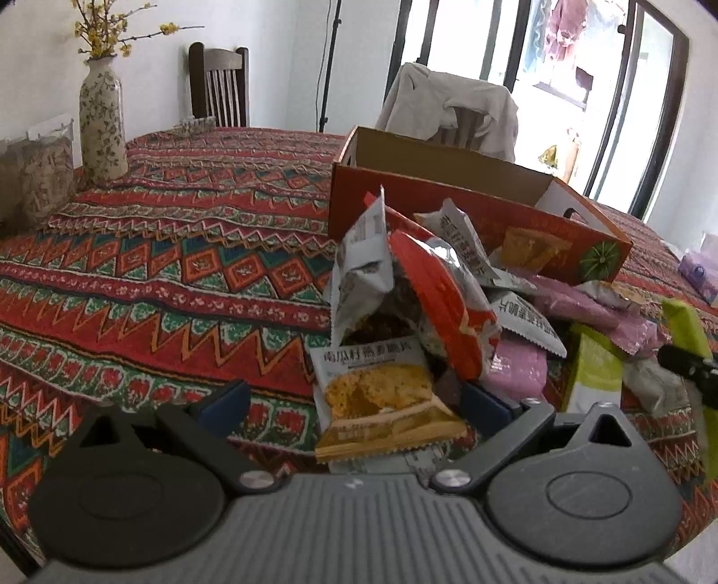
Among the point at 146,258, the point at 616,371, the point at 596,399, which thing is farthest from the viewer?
the point at 146,258

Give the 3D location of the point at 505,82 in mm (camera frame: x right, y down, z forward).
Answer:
(949, -1372, 1642)

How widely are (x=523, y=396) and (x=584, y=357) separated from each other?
7.2 cm

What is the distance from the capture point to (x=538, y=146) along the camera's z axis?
3.18 m

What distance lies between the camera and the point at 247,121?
3.489 feet

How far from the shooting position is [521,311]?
0.656ft

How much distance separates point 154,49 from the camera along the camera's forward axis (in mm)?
486

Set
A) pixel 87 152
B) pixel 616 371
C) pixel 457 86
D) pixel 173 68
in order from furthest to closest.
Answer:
1. pixel 457 86
2. pixel 173 68
3. pixel 87 152
4. pixel 616 371

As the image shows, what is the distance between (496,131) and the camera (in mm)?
1075

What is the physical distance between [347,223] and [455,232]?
0.12m

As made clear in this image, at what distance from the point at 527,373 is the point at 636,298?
0.629 feet

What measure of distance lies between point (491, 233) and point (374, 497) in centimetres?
27.6

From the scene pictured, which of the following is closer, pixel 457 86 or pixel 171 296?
pixel 171 296

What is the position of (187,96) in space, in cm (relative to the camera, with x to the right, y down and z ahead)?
(-45.5, -54.8, 70.1)

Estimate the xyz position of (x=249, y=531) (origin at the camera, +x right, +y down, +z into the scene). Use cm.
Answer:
(-1.7, 3.7, 4.3)

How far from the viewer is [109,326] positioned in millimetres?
180

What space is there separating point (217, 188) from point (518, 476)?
40.9 cm

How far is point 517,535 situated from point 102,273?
0.987 ft

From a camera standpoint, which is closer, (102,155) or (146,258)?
(146,258)

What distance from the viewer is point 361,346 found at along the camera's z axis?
0.596 ft

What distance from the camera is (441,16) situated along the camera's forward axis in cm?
145.4

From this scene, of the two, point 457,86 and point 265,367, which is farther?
point 457,86

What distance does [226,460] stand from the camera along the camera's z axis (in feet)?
0.21
